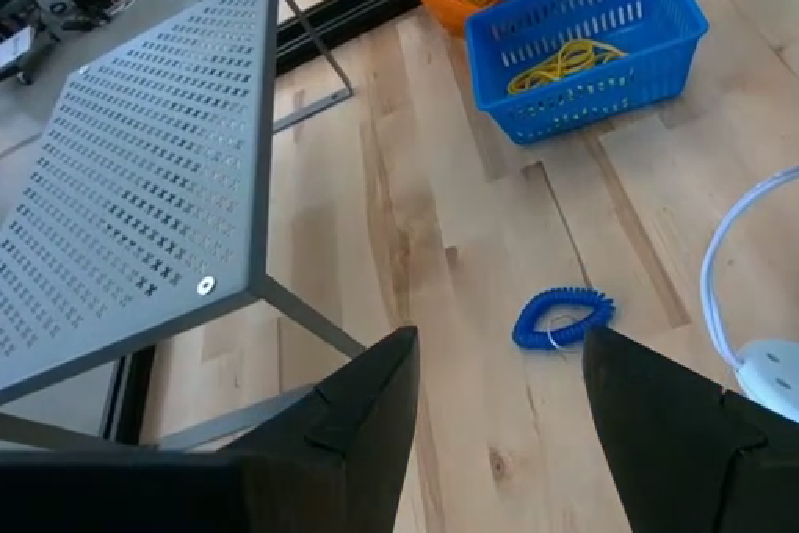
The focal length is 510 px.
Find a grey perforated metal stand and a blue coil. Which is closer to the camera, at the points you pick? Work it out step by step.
Grey perforated metal stand: at (129, 257), depth ≈ 27.2 cm
Blue coil: at (533, 339), depth ≈ 30.3 cm
Comparison: 27.2 < 30.3
Answer: grey perforated metal stand
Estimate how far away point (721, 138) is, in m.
0.331
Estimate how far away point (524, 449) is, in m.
0.281
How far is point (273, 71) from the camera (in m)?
0.335
